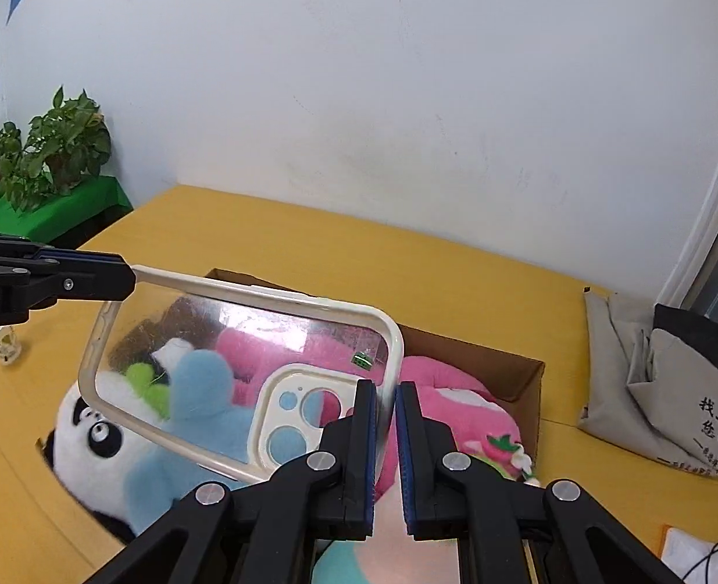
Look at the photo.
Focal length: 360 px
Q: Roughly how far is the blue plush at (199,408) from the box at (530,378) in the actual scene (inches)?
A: 14.4 inches
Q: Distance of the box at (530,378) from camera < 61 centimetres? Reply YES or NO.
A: YES
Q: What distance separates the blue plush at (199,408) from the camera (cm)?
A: 13.5 centimetres
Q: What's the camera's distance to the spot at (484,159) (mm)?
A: 618 millimetres
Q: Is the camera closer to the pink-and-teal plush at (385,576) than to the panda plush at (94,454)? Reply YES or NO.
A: YES
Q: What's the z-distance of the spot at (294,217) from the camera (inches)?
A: 30.7 inches
